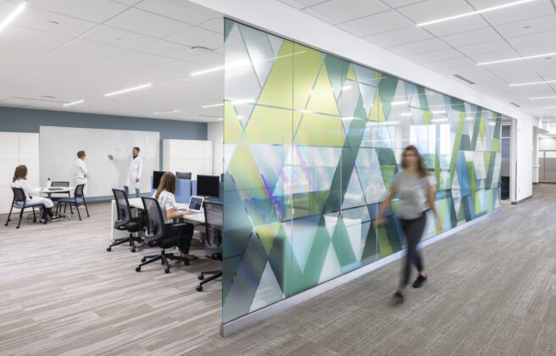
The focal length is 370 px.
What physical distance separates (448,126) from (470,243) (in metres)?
2.03

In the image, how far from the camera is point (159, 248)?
5496 mm

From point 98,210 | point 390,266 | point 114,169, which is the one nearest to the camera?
point 390,266

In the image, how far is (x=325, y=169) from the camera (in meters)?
3.82

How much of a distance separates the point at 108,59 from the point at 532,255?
6239mm

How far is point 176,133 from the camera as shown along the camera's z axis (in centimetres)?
1258

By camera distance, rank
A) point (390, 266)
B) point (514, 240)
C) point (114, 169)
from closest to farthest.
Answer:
1. point (390, 266)
2. point (514, 240)
3. point (114, 169)

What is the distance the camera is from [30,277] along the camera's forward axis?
13.9ft

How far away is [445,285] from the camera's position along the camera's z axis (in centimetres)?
400

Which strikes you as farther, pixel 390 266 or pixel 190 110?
pixel 190 110

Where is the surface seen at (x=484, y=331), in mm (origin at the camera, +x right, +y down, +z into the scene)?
(1617, 1205, 2930)

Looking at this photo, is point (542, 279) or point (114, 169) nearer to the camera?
point (542, 279)

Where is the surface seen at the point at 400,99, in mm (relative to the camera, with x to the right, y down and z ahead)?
(1676, -1073, 5117)

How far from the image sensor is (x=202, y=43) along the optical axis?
4039mm

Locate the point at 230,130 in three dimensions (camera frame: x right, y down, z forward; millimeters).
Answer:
(-367, -367, 2867)

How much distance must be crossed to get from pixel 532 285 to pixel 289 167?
116 inches

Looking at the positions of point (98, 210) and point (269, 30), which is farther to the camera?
point (98, 210)

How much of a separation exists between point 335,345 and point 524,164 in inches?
452

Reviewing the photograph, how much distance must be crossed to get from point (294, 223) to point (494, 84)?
17.8 ft

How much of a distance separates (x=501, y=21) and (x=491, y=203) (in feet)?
19.8

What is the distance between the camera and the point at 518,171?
1080 centimetres

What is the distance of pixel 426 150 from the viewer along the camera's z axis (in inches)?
227

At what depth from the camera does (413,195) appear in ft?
11.1
